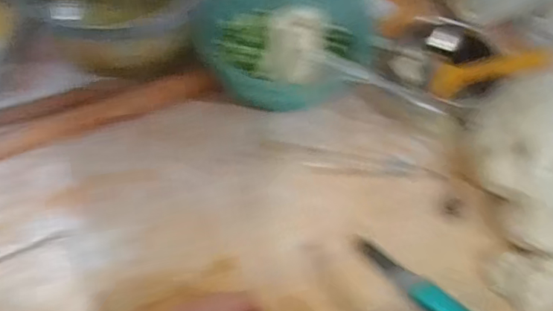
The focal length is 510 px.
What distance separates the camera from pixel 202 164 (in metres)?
0.615

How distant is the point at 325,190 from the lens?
0.616 metres

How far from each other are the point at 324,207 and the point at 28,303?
329mm

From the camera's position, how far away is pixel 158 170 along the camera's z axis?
61.5 centimetres

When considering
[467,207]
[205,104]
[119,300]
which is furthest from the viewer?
[205,104]

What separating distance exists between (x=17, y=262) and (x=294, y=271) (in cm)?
29.1

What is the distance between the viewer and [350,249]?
0.580 meters

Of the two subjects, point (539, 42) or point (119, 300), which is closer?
point (119, 300)

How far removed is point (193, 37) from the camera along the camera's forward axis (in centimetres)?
65.4

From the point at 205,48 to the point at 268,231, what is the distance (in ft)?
0.834

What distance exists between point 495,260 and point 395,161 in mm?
155

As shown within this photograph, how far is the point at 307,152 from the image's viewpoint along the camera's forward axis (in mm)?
637

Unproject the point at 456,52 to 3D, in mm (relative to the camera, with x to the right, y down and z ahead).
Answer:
(224, -129, 646)

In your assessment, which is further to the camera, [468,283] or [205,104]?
[205,104]

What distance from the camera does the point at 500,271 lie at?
0.564 meters

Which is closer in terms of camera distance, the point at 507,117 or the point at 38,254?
the point at 38,254

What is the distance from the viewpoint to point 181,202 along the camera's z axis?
1.932 feet

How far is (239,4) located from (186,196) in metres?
0.279

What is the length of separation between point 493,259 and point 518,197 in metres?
0.074

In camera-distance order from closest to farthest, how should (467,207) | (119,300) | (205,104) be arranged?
(119,300) < (467,207) < (205,104)

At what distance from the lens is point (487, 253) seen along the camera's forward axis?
0.576 meters

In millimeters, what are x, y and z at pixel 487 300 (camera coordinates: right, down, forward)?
(225, 155, 565)

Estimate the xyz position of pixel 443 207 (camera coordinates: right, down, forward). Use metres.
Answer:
(0.195, 0.061, 0.611)
